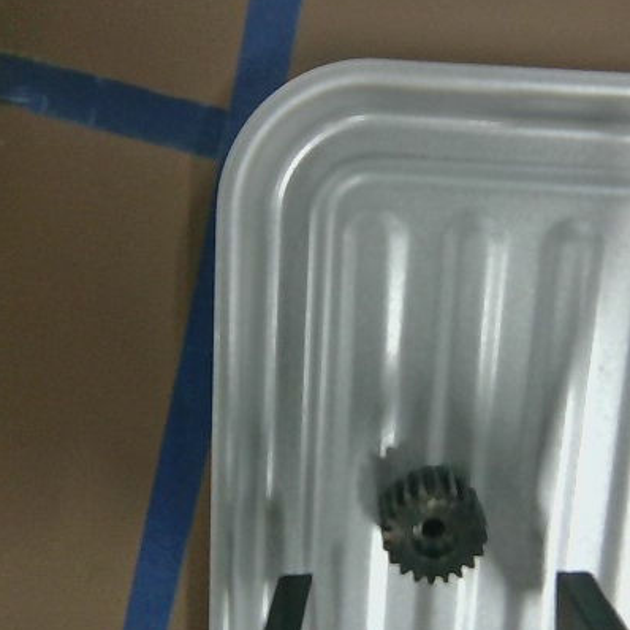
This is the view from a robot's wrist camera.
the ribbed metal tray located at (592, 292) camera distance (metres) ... 0.150
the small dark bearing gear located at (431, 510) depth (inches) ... 5.8
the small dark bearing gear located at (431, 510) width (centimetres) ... 2.1
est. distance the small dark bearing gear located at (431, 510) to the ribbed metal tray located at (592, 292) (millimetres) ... 55
